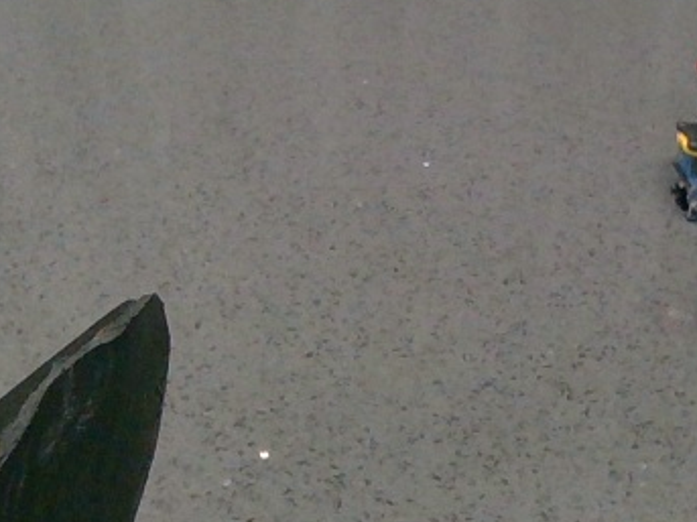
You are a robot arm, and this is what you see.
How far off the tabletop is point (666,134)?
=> It's 0.0 cm up.
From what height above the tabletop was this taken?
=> It's 22.0 cm up.
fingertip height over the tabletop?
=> The drop is 15.5 cm.
